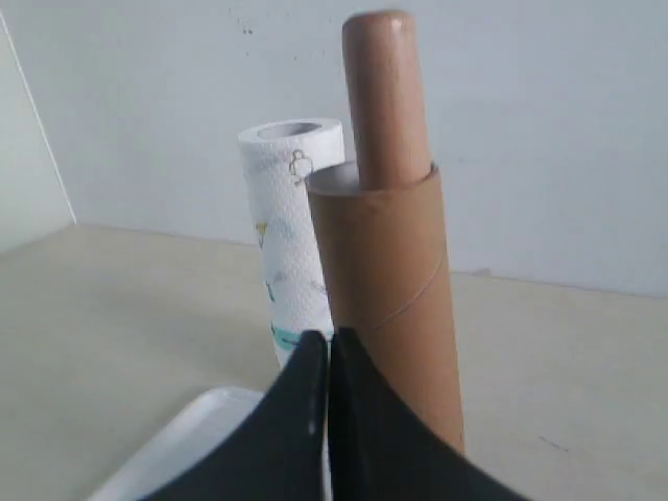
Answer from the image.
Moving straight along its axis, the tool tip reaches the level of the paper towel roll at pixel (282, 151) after 11.1 inches.
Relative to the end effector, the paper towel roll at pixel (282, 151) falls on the left.
